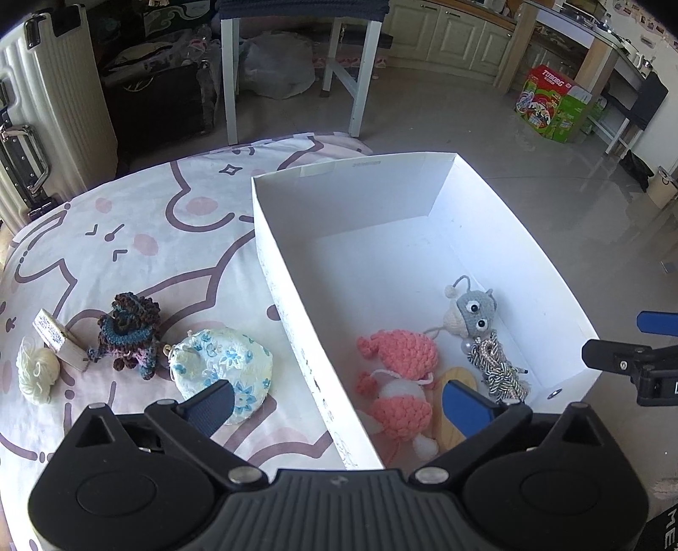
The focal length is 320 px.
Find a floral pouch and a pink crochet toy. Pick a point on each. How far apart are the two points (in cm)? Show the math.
Floral pouch: at (224, 364), depth ≈ 27.4 cm
Pink crochet toy: at (402, 352), depth ≈ 28.6 cm
Gap in the image plane ≈ 16.4 cm
Depth gap = 28.6 - 27.4 = 1.2 cm
Total distance = sqrt(gap in the image plane^2 + depth gap^2) = sqrt(16.4^2 + 1.2^2) = 16.4 cm
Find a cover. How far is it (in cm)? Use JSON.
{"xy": [148, 237], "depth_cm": 36.6}
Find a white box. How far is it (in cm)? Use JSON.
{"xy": [339, 203], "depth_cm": 35.2}
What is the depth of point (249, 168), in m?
0.454
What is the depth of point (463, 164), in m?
0.346
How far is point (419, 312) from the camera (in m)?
0.361
